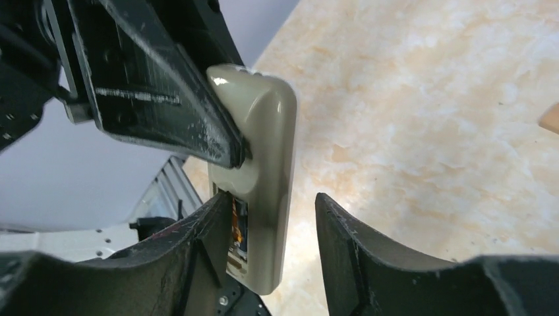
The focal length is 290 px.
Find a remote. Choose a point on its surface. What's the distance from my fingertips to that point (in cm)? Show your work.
Where the fingertips would meet: pixel (272, 199), depth ≈ 14.9 cm
Remote: pixel (264, 131), depth ≈ 11.5 cm
Ahead = object depth − fingertip depth = 11.5 − 14.9 = -3.4 cm
Right of the fingertips ≈ -0.2 cm
Down from the fingertips ≈ -3.2 cm
Straight-line distance = √(ahead² + right² + down²) = √((-3.4)² + (-0.2)² + (-3.2)²) = 4.7 cm
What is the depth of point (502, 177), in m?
0.300
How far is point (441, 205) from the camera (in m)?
0.326
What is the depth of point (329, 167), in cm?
43.2
